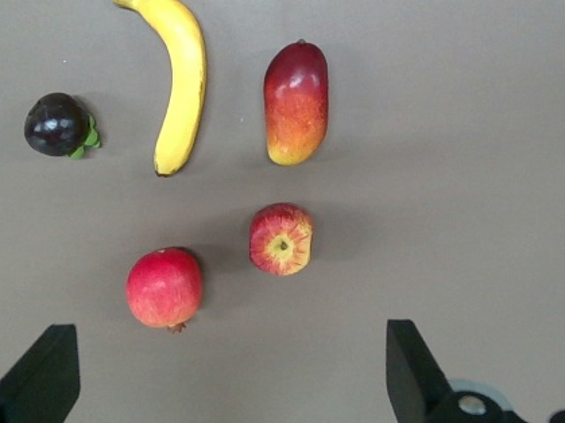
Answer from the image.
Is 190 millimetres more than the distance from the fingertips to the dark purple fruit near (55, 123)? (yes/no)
No.
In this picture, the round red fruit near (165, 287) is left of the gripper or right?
Left.
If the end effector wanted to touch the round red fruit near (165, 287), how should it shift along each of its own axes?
Left 3.6 inches, down 4.6 inches, forward 13.3 inches.
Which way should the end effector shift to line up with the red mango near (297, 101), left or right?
Right.
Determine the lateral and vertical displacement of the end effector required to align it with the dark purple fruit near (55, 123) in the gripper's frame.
Left 7.5 inches, up 1.8 inches.
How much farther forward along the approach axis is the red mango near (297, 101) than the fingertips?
Around 13.0 inches.
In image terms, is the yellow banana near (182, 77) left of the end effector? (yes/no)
Yes.
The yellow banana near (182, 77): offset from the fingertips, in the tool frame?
Left 2.9 inches, up 3.5 inches, forward 13.7 inches.
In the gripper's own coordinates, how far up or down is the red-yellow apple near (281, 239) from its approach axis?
Down 2.7 inches.
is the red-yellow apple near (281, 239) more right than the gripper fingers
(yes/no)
Yes.
